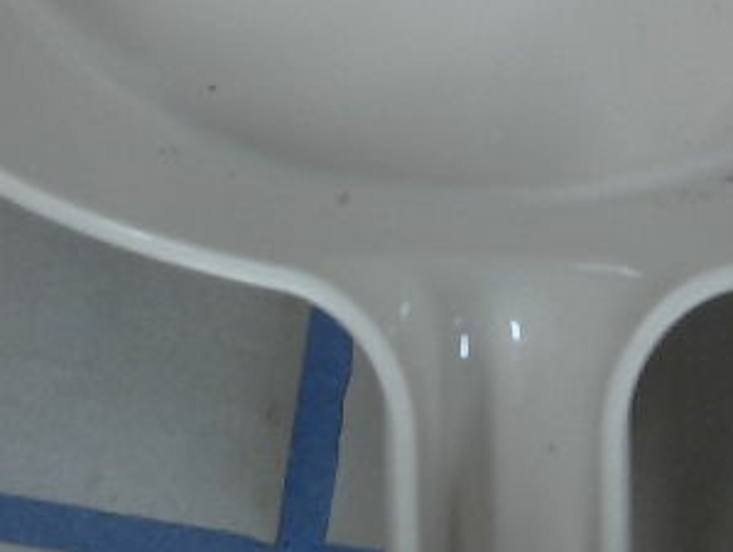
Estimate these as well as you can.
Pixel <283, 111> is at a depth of 0.21 meters.
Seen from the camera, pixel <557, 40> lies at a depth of 0.21 meters.
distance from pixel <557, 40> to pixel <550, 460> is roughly 0.09 meters
